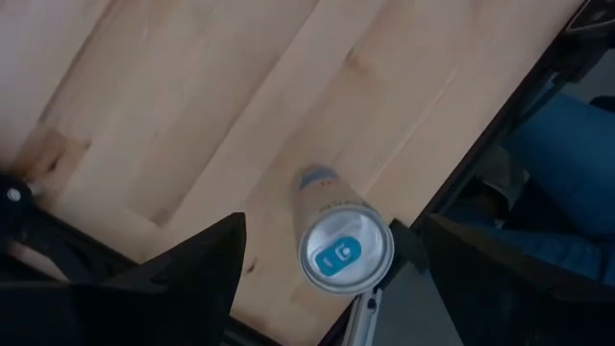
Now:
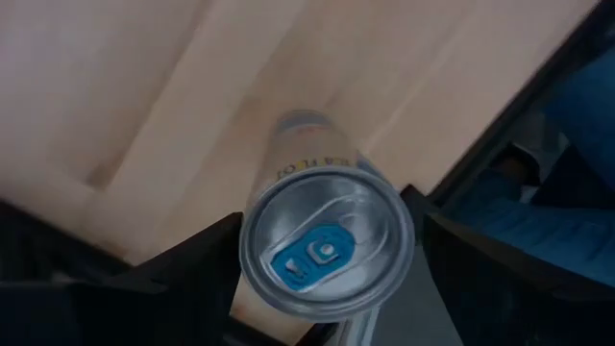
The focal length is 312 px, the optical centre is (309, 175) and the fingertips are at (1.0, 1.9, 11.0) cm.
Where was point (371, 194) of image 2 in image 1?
[370, 222]
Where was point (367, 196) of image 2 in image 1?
[368, 222]
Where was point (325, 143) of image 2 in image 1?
[339, 191]
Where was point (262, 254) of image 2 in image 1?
[311, 257]
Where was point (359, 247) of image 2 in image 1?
[363, 251]
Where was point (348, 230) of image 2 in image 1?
[357, 241]
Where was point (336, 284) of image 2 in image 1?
[353, 275]
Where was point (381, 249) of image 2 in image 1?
[375, 253]
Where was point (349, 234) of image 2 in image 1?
[358, 243]
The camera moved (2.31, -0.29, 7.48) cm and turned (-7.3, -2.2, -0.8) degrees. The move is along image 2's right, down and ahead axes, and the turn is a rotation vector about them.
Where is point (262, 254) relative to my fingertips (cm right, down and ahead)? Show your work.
Same point in image 1: (311, 257)
Lens distortion: small
With the camera's turn undone = (311, 257) rotated by (7.3, 2.2, 0.8) degrees = (322, 216)
Shift in x = 322 - 262 = 60 px
Pixels from centre = 322 - 309 = 13 px
Depth = (focal length * move right - pixels from centre * move ahead) / shift = (312 * 2.31 - 13 * 7.48) / 60 = (720.72 - 97.24) / 60 = 623.48 / 60 = 10.4 cm
Right of the camera = (x - centre x) * depth / focal length = (262 - 309) * 10.4 / 312 = -1.6 cm
Down from the camera = (y - centre y) * depth / focal length = (254 - 175) * 10.4 / 312 = 2.6 cm
From the fingertips = (right, down, depth) - fingertips = (-1.6, 2.6, 10.4) - (1.0, 1.9, 11.0) = (-2.6, 0.7, -0.6) cm
Between the fingers? maybe
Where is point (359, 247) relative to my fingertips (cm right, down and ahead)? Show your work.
Same point in image 1: (363, 251)
Lens distortion: small
With the camera's turn undone = (363, 251) rotated by (7.3, 2.2, 0.8) degrees = (373, 211)
Shift in y = 211 - 247 = -36 px
Pixels from centre = 211 - 175 = 36 px
Depth = (focal length * move down - pixels from centre * move ahead) / shift = (312 * (-0.29) - 36 * 7.48) / (-36) = (-90.48 - 269.28) / (-36) = -359.76 / (-36) = 10.0 cm
Right of the camera = (x - centre x) * depth / focal length = (359 - 309) * 10.0 / 312 = 1.6 cm
Down from the camera = (y - centre y) * depth / focal length = (247 - 175) * 10.0 / 312 = 2.3 cm
From the fingertips = (right, down, depth) - fingertips = (1.6, 2.3, 10.0) - (1.0, 1.9, 11.0) = (0.6, 0.4, -1.0) cm
Between the fingers? yes
